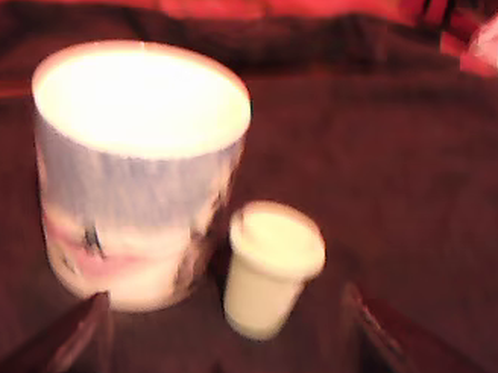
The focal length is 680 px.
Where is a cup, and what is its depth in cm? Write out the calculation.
Location: (278, 244)
Opposite edges: (270, 337), (280, 205)
Span in pixels = √((280 - 270)² + (337 - 205)²) = 132 px
True span ≈ 5.1 cm
Distance from the camera = focal length × true span / span in pixels = 680 × 5.1 / 132 = 26.3 cm
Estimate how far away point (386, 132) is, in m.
0.415
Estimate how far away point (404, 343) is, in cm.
10.2
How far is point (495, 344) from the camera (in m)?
0.275
